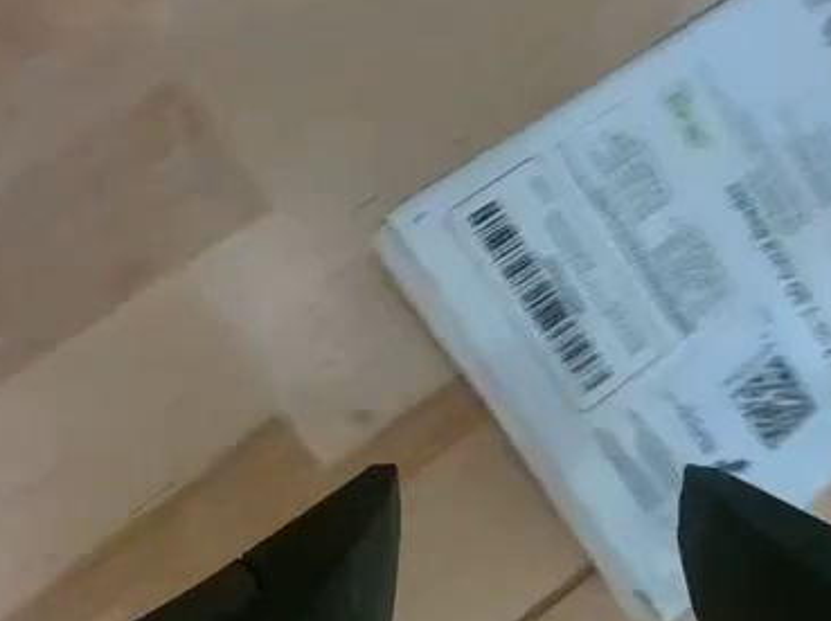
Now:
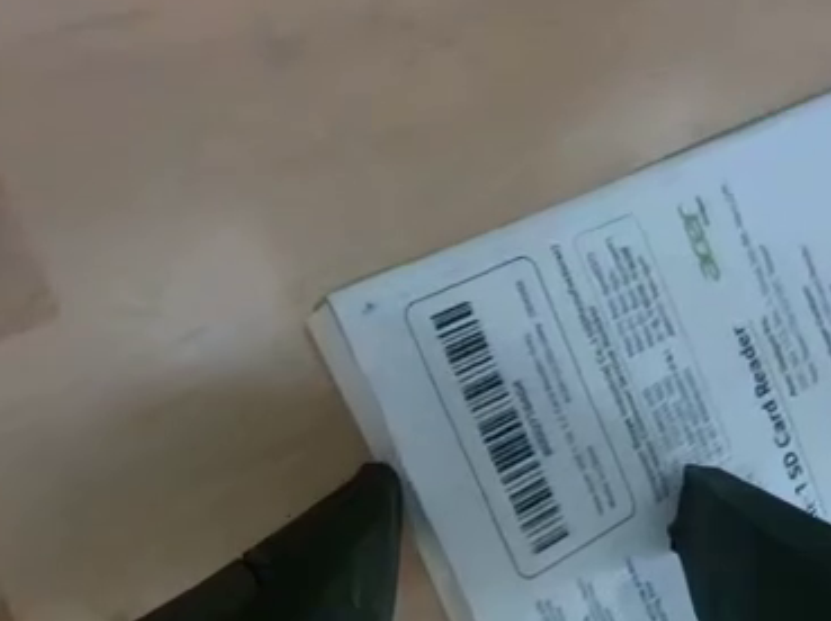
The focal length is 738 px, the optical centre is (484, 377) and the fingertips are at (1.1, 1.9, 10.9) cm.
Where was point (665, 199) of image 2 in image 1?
[649, 86]
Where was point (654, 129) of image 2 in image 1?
[642, 22]
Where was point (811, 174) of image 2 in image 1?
[776, 38]
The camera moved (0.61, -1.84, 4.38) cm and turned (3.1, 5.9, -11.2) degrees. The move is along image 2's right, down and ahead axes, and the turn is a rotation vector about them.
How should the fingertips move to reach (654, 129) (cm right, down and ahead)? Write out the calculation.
Match in image 1: (642, 22)
Lens distortion: too large to triangulate
Depth: about 11.7 cm
Right of the camera = (x - centre x) * depth / focal length = (654 - 484) * 11.7 / 738 = 2.7 cm
Down from the camera = (y - centre y) * depth / focal length = (129 - 377) * 11.7 / 738 = -3.9 cm
Offset = (right, down, depth) - fingertips = (2.7, -3.9, 11.7) - (1.1, 1.9, 10.9) = (1.6, -5.8, 0.8) cm
If I closed now, would that point be between the fingertips? no
